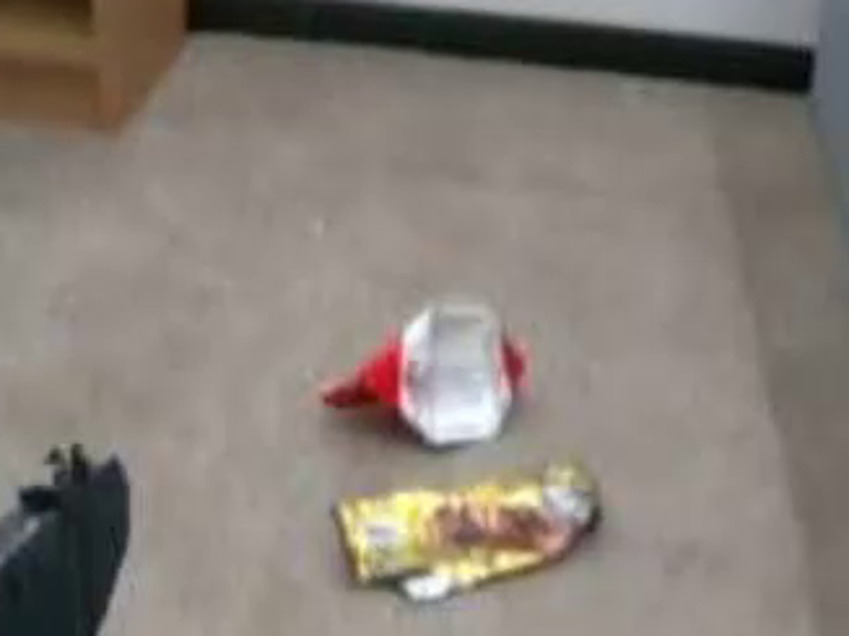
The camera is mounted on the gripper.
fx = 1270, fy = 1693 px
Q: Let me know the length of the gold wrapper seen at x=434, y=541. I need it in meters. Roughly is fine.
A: 0.18 meters.
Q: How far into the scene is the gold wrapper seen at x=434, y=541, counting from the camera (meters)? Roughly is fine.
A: 0.88 meters.
